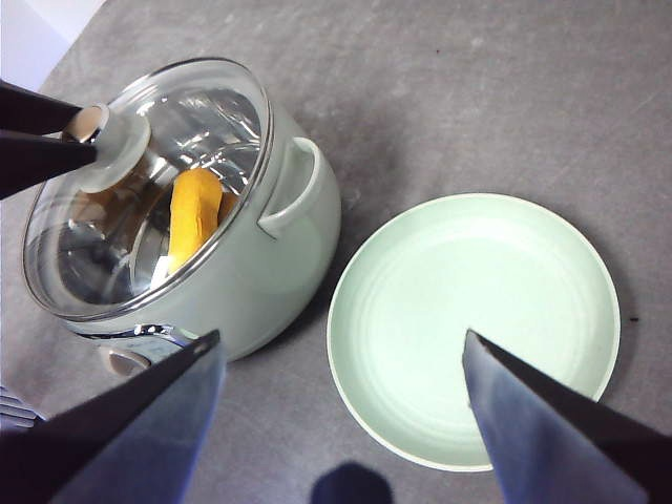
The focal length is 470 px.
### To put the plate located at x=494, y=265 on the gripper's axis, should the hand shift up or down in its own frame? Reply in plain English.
In the gripper's own frame, pointing straight at the plate located at x=494, y=265 requires the gripper to move down.

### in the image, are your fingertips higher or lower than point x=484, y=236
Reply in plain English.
In the image, the fingertips appear lower than point x=484, y=236.

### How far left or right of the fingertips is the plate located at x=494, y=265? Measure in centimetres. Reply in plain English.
I need to move sideways to line up with the plate located at x=494, y=265, and the move is 11.3 centimetres right.

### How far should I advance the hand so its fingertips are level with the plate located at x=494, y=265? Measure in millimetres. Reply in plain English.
Ignoring sideways offset, the plate located at x=494, y=265 is ahead of the fingertips along the tool axis by 214 millimetres.

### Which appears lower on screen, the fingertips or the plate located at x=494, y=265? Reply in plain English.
In the picture, the fingertips appear lower than the plate located at x=494, y=265.

